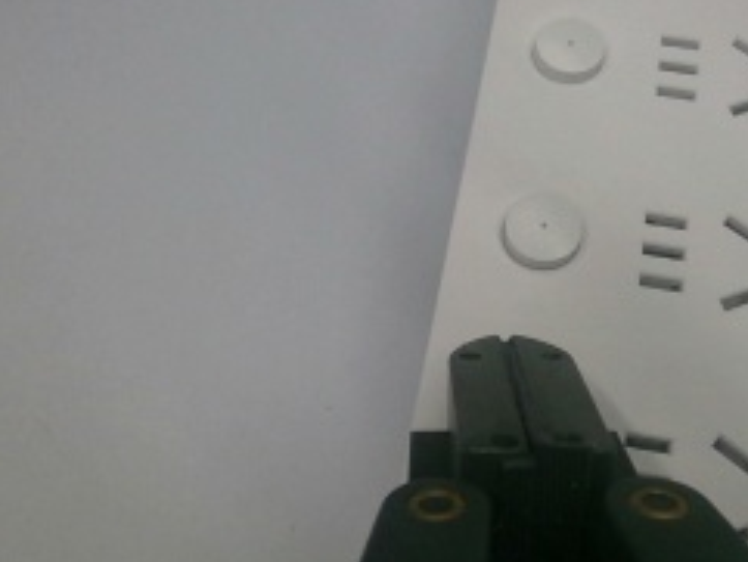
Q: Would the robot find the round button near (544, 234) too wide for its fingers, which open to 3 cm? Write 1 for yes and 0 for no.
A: 0
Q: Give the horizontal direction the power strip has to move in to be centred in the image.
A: Left
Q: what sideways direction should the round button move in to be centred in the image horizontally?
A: Left
